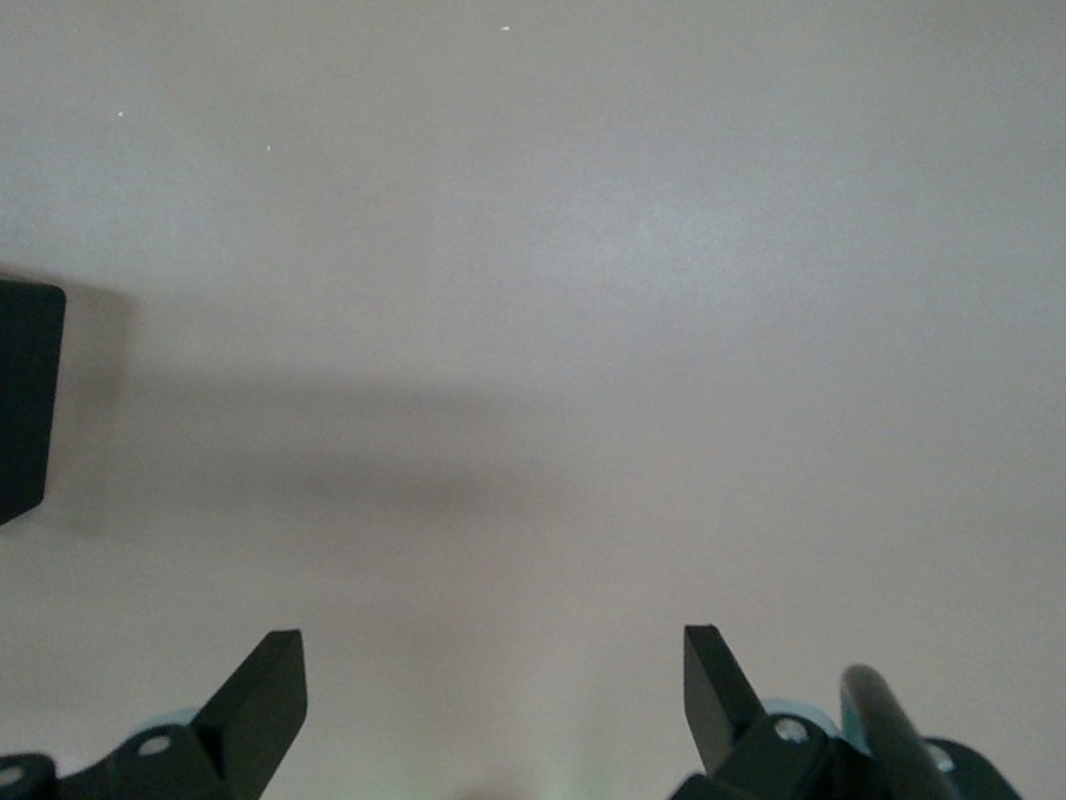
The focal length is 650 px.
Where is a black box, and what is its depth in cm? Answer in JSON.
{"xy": [25, 392], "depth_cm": 57.9}
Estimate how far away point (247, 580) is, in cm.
65.2
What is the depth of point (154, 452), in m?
0.63
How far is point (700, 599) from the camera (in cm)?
64.6
